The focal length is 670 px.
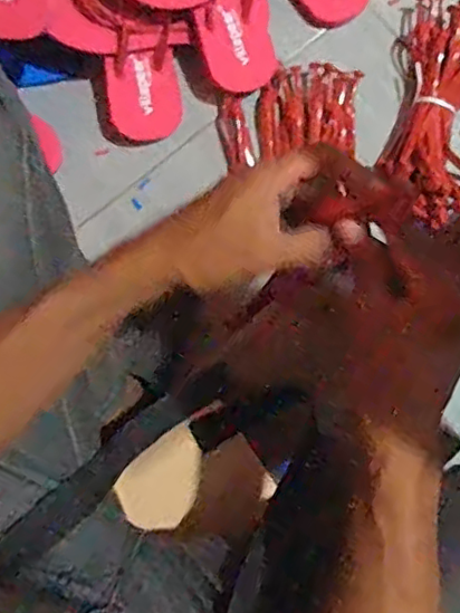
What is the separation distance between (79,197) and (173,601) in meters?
0.433

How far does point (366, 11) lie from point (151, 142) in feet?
0.880

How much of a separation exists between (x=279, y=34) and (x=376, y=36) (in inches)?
4.10

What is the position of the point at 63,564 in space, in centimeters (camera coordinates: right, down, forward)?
(-9.4, 14.5, 42.1)

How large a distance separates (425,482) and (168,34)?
0.484m

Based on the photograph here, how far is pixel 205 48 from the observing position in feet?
2.033

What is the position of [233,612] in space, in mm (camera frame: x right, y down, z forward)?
(4, 176, 425)

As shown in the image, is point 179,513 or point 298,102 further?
point 298,102

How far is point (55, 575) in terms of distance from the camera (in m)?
0.416

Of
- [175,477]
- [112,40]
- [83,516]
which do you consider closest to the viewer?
[83,516]

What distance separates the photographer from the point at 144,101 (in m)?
0.657

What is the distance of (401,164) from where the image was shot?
2.034 ft

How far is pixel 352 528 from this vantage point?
34.7cm

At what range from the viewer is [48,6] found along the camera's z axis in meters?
0.599

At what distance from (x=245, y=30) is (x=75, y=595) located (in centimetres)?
49.4

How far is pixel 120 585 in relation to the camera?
43.2 cm

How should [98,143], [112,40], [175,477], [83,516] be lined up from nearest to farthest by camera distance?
[83,516], [175,477], [112,40], [98,143]

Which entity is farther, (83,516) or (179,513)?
(179,513)

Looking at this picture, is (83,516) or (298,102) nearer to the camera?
(83,516)

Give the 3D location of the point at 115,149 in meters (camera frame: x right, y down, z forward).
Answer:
(-0.122, -0.170, 0.709)

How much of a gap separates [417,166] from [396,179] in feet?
0.079

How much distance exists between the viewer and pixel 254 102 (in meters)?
0.661

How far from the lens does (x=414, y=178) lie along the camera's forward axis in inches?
24.35
